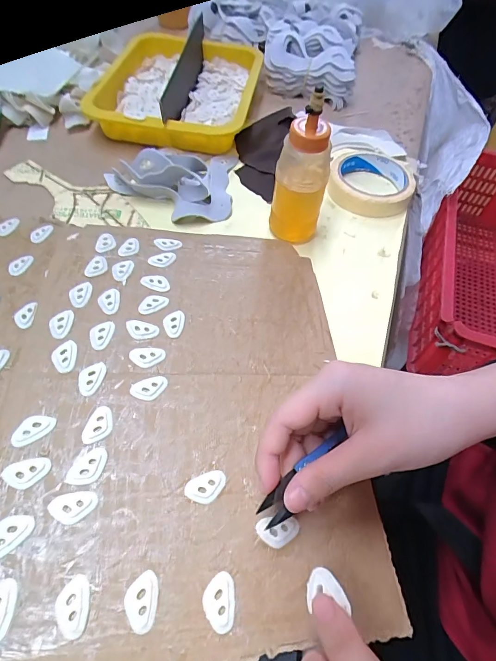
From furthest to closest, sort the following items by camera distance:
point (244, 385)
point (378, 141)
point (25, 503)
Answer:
point (378, 141) > point (244, 385) > point (25, 503)

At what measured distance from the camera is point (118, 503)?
0.22m

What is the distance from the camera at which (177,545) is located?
0.695 feet

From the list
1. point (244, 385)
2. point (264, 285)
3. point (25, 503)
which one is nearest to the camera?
point (25, 503)

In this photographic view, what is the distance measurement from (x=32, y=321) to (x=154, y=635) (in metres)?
0.23

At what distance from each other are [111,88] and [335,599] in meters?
0.57

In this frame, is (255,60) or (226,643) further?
(255,60)

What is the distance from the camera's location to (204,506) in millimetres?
225

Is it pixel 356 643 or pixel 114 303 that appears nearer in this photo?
pixel 356 643

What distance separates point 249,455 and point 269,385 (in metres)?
0.06

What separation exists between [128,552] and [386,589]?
150 millimetres

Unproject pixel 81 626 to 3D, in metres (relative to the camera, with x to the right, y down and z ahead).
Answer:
(-0.084, 0.149, 0.184)

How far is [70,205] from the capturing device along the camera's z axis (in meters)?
0.40

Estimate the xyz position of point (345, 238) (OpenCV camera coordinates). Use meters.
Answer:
(0.106, -0.100, 0.398)

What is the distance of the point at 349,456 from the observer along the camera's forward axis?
0.640ft

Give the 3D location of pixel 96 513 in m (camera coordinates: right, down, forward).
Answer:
(-0.088, 0.107, 0.214)

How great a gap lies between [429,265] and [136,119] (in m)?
0.70

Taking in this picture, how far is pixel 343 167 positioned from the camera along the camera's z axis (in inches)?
17.59

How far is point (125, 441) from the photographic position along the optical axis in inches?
9.46

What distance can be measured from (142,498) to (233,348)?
4.91 inches

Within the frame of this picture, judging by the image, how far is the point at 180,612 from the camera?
0.20 metres

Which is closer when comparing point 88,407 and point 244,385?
point 88,407

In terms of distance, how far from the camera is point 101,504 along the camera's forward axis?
21.7 cm
